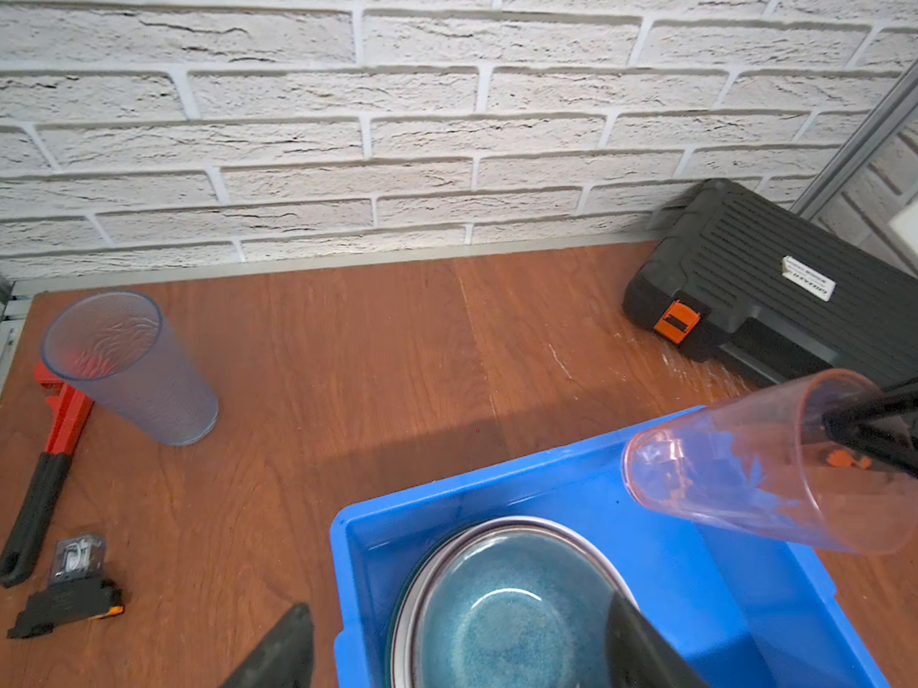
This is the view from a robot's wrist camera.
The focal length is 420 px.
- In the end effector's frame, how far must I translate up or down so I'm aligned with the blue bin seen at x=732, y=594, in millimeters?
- In the gripper's frame, the vertical correction needed to align with the blue bin seen at x=732, y=594 is 266 mm down.
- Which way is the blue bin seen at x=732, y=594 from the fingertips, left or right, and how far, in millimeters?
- The sideways correction needed to align the end effector with the blue bin seen at x=732, y=594 is 269 mm to the right.
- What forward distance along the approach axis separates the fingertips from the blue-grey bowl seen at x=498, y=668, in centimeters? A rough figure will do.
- In the gripper's forward direction, the gap from the tips to the blue-grey bowl seen at x=498, y=668 measures 11 cm.
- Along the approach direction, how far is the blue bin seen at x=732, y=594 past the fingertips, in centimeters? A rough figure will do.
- The remaining forward travel before the fingers are even with the blue bin seen at x=732, y=594 is 21 cm.
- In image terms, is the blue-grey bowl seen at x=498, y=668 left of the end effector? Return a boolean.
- false
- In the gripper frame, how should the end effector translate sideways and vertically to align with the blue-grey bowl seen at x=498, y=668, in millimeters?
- Aligning the claw with the blue-grey bowl seen at x=498, y=668 in the tool frame takes 28 mm to the right and 209 mm down.
